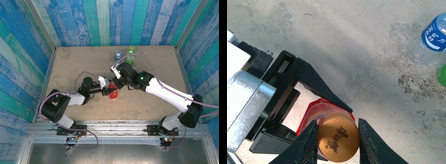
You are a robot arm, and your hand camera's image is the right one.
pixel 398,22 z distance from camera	39.3 cm
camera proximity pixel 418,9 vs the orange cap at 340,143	the orange cap at 340,143
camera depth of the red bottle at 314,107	14.6 cm
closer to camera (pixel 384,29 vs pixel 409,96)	pixel 409,96
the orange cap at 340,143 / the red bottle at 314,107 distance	6.7 cm
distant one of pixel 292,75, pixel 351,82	pixel 351,82
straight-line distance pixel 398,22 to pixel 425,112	26.2 cm
